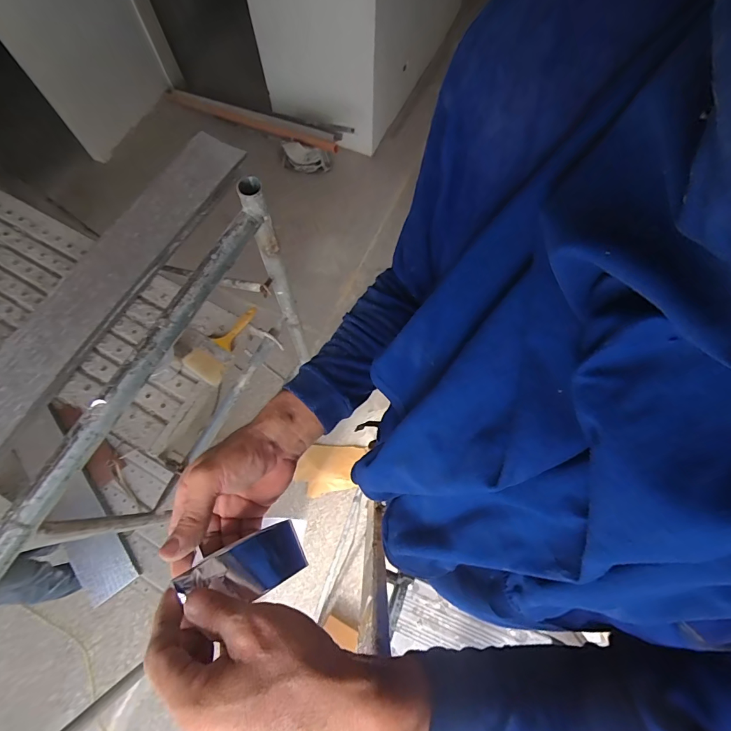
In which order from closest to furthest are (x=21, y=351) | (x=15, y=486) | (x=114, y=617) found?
(x=21, y=351)
(x=15, y=486)
(x=114, y=617)

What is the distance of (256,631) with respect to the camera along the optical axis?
23.5cm

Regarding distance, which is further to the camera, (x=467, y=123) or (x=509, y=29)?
(x=467, y=123)

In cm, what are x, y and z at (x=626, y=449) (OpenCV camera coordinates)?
(9.5, 3.1, 13.5)

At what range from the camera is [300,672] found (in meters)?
0.226

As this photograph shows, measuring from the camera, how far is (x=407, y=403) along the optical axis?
325mm

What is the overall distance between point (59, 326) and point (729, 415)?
119.1 cm

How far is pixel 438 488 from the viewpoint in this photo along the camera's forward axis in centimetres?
24.0

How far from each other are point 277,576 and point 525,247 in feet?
1.052

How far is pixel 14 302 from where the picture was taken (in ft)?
3.217

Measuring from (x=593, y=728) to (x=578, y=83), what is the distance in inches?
14.80

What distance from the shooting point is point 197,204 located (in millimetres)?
1075

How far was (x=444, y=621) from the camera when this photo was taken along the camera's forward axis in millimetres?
534

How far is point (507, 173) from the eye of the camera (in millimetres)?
191

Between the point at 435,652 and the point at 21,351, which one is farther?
the point at 21,351

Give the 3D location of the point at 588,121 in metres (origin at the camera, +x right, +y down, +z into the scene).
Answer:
(0.090, -0.099, 0.151)

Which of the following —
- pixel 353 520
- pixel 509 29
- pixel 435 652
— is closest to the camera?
pixel 509 29

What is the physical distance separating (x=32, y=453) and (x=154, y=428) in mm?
1134

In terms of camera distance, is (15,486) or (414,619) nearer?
(414,619)

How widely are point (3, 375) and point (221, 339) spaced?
501 mm

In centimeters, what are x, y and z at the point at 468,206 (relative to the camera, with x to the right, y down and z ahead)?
(6.1, -9.4, 21.9)

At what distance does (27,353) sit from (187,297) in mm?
624

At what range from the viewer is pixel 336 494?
81.84 inches
